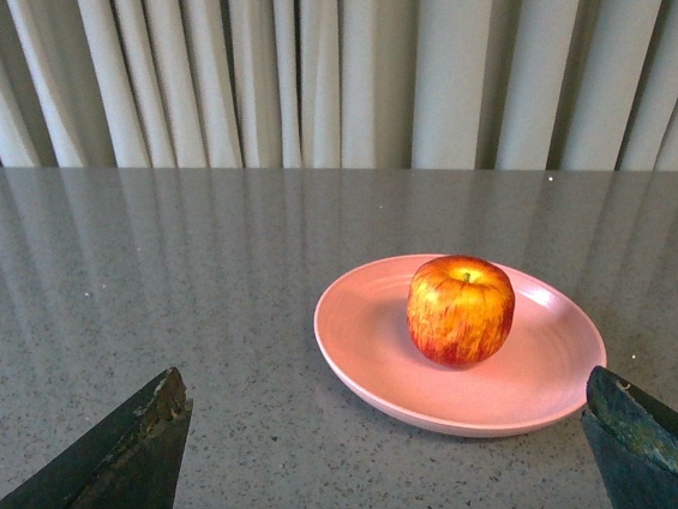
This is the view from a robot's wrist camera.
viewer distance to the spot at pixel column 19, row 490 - 0.064 meters
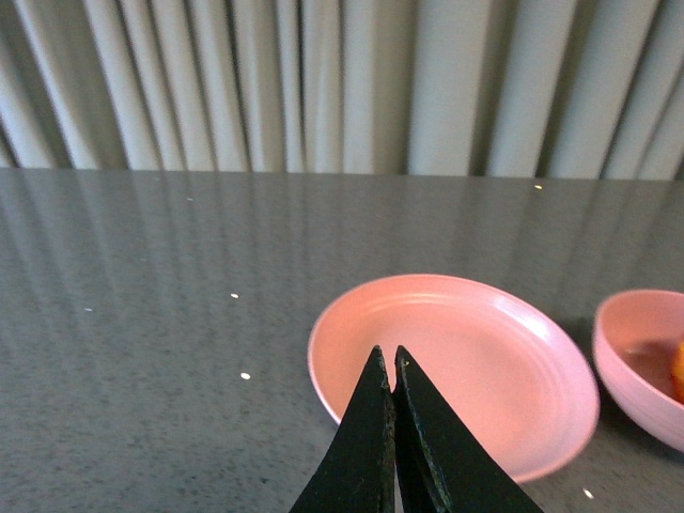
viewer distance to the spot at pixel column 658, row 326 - 0.326 meters
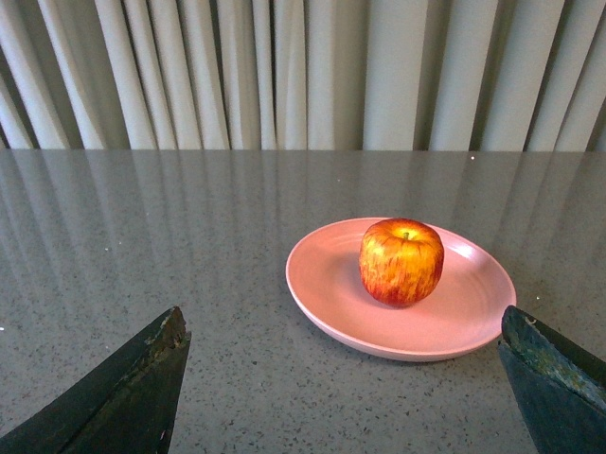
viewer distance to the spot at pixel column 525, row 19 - 0.600 meters
